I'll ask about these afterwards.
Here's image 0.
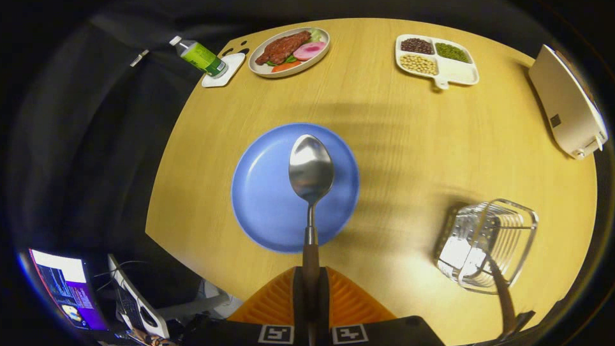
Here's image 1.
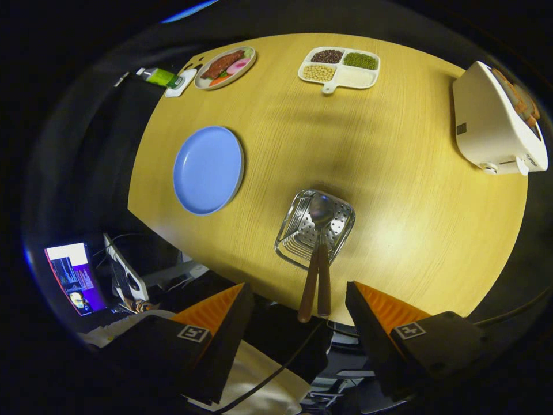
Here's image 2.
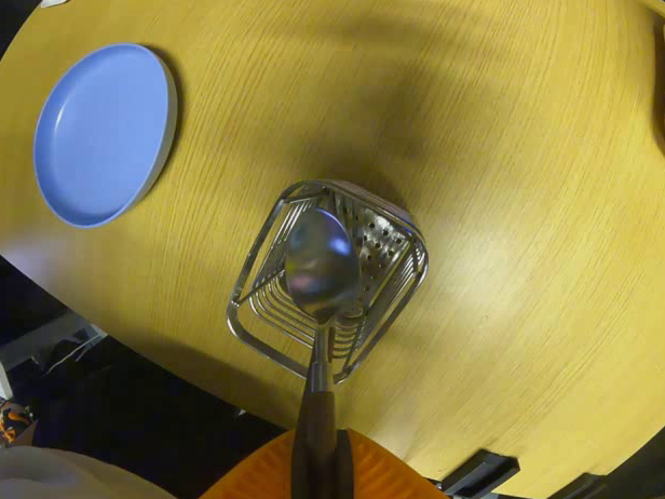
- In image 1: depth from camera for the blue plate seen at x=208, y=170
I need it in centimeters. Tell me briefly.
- Estimated at 38.4 centimeters.
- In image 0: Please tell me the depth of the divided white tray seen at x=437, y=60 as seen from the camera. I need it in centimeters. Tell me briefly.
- 27.1 centimeters or so.
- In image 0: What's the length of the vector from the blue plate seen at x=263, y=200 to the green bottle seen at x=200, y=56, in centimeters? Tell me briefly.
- About 46.4 centimeters, straight-line.
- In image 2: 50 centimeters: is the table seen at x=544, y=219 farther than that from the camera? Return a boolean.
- False
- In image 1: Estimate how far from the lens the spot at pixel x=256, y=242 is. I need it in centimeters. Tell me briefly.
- Roughly 34.8 centimeters from the viewpoint.
